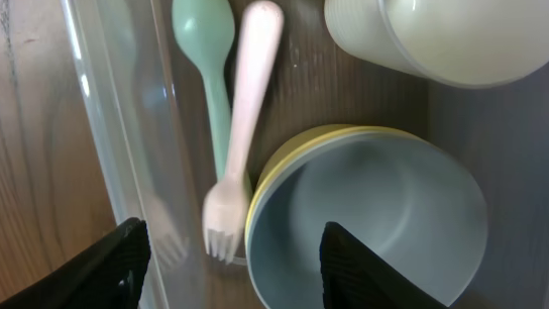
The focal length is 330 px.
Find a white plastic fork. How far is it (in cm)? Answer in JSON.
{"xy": [227, 199], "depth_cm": 20.5}
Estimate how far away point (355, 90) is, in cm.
20.8
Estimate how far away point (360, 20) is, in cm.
12.9
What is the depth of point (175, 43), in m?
0.194
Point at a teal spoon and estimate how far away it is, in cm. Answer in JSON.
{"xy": [203, 13], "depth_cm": 18.6}
